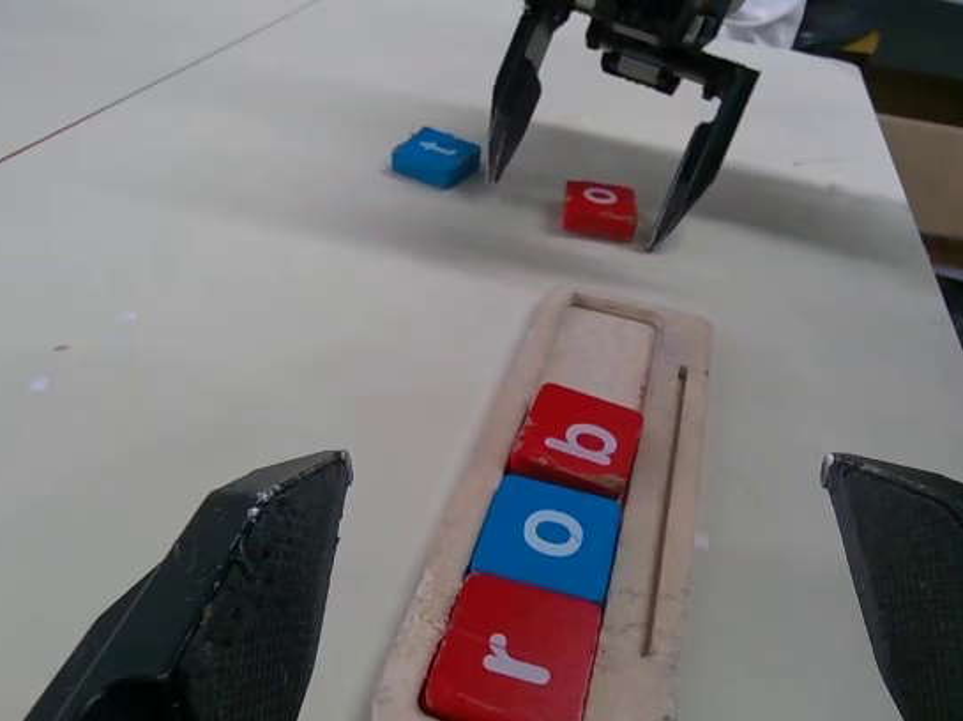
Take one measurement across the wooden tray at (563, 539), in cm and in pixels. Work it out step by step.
True span ≈ 6.2 cm
Edge pixels: (448, 503), (687, 578)
Apparent span = √((687 − 448)² + (578 − 503)²) = 250 px
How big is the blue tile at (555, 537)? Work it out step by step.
True span ≈ 3.1 cm
Edge pixels: (486, 521), (613, 552)
Apparent span = √((613 − 486)² + (552 − 521)²) = 131 px
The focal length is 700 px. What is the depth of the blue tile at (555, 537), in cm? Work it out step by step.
Depth = focal length × true span / apparent span = 700 × 3.1 / 131 = 16.6 cm
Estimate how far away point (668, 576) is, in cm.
16.9
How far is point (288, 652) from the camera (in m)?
0.079
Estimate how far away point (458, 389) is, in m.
0.215
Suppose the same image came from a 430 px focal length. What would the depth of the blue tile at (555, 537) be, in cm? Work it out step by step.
Depth = focal length × true span / apparent span = 430 × 3.1 / 131 = 10.2 cm
